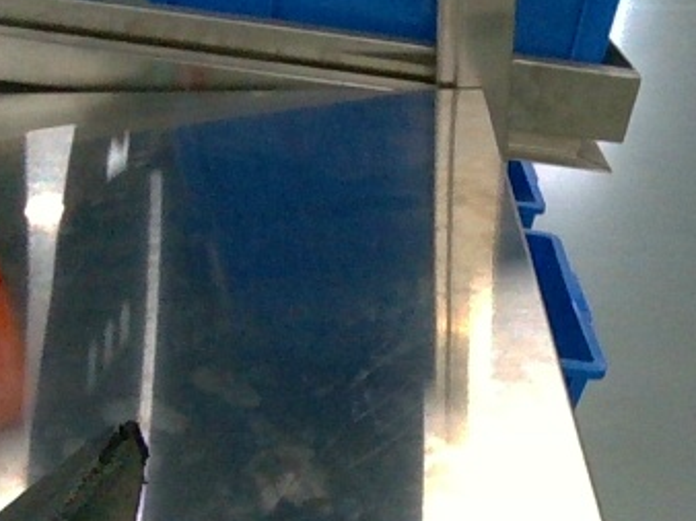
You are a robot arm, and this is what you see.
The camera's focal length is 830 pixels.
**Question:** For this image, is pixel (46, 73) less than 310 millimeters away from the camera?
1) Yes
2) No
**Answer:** 2)

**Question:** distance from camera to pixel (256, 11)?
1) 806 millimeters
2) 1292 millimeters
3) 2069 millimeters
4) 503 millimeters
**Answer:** 1)

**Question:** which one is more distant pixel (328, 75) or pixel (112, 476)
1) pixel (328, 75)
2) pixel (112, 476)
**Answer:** 1)

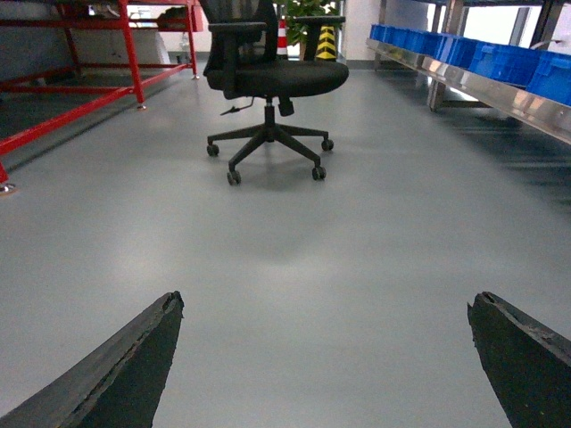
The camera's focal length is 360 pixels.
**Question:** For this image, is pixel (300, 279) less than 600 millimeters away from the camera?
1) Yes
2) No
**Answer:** 2)

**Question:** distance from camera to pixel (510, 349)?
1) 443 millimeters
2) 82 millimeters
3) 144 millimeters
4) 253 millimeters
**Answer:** 2)

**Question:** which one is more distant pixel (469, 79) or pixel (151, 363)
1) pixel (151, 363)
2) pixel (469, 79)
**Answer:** 2)

